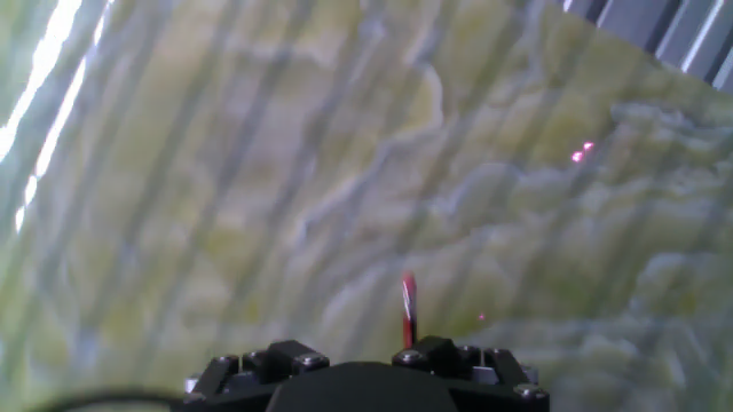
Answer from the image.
Work out how far point (77, 167) is from the camera's viewpoint. Answer in a sentence.
From the viewpoint of this photo, point (77, 167) is 336 mm away.

Let me know the depth of point (684, 229). Answer in a sentence.
The range from the camera to point (684, 229) is 314 mm.

Find out if point (241, 337) is farther than 500 mm from the camera
Write 1 for yes and 0 for no.
0

